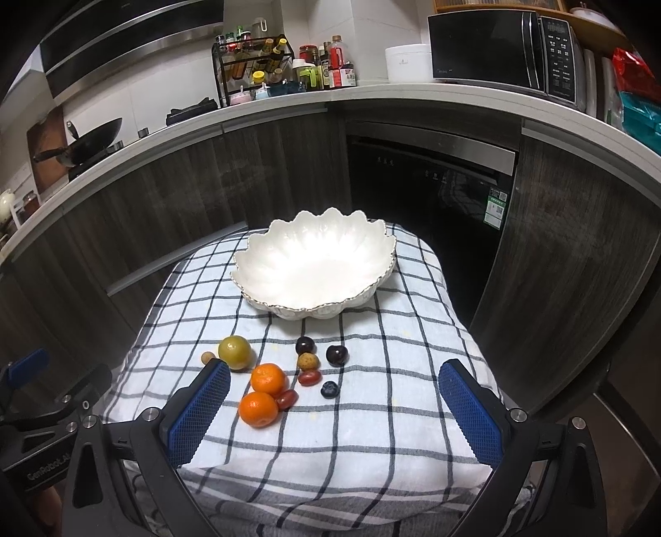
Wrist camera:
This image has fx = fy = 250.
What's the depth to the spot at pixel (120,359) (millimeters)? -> 762 mm
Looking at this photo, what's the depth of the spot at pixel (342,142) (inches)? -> 31.7 in
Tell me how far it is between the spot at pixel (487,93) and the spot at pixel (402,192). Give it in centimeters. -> 41.0 cm
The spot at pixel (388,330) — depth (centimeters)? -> 35.8 cm
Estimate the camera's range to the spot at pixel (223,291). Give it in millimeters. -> 466 mm
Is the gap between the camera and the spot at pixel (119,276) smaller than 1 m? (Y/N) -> Y
